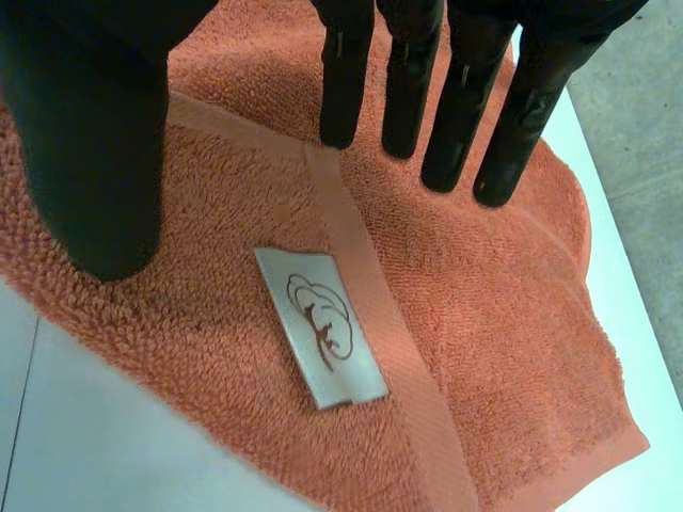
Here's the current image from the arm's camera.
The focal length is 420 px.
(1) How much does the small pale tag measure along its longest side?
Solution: Approximately 56 mm
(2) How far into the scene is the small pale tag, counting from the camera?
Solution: Approximately 145 mm
